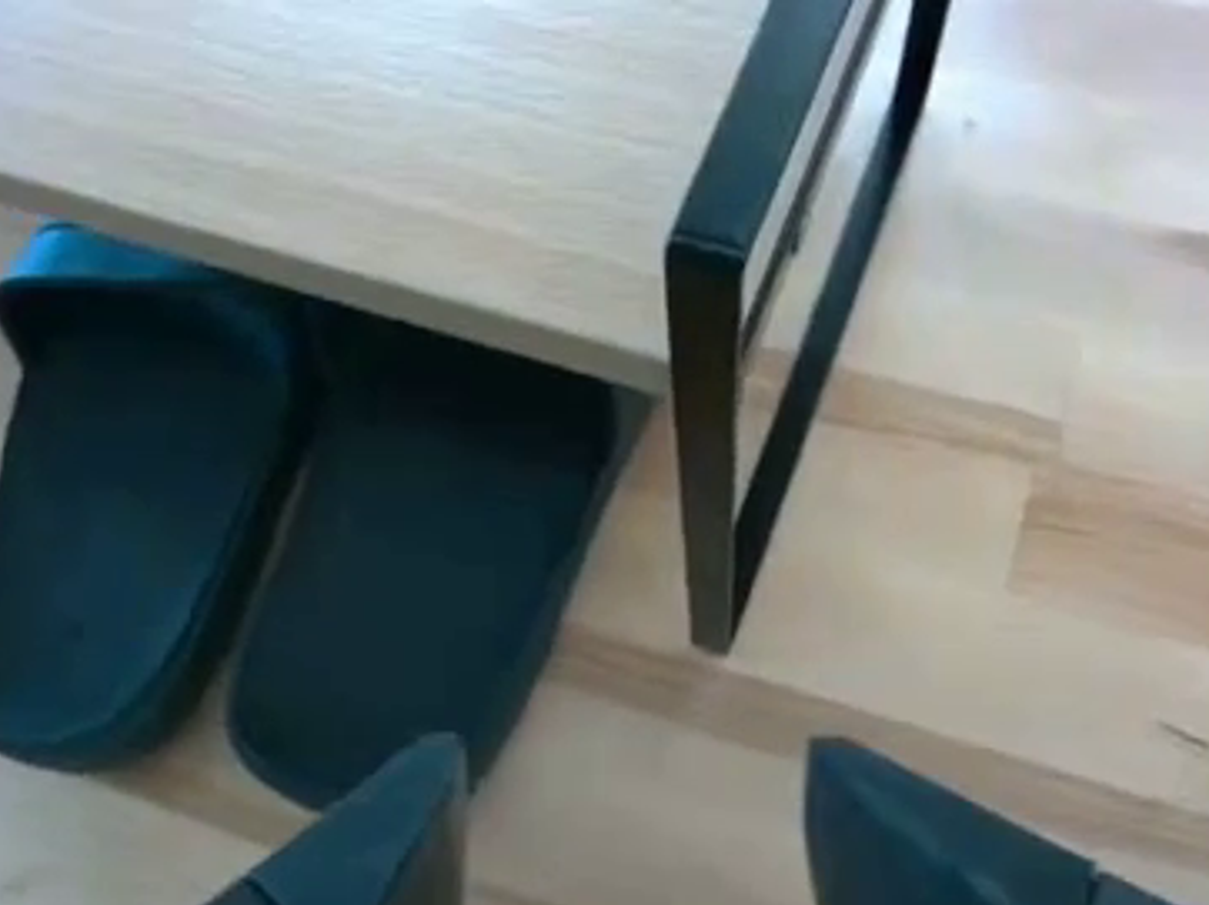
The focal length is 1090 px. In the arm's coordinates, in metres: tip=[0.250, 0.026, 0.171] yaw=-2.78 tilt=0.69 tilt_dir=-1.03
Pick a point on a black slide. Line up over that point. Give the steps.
Black slide: pixel (158, 345)
Where the gripper would land: (710, 887)
Error right in the picture ≈ -0.156 m
Error up in the picture ≈ 0.156 m
Picture right, in the arm's axes = (cos(yaw), sin(yaw)) = (cos(-2.78), sin(-2.78)) = (-0.935, -0.354)
Picture up, in the arm's axes = (-sin(yaw), cos(yaw)) = (0.354, -0.935)
Move = error right * picture right + error up * picture up = -0.156 * (-0.935, -0.354) + 0.156 * (0.354, -0.935) = (0.201, -0.091) m
Target = tip + move = (0.250, 0.026) + (0.201, -0.091) = (0.451, -0.065) m
Distance to move = sqrt(0.201^2 + (-0.091)^2) = 0.221 m
Lined up to begin with (within 0.02 m)? 0.221 >= 0.02, so no
